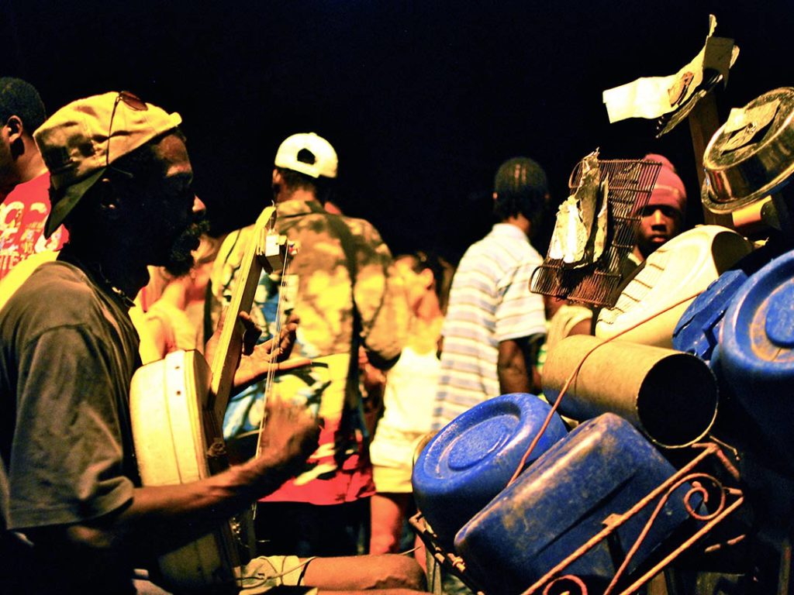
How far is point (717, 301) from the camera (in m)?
2.459
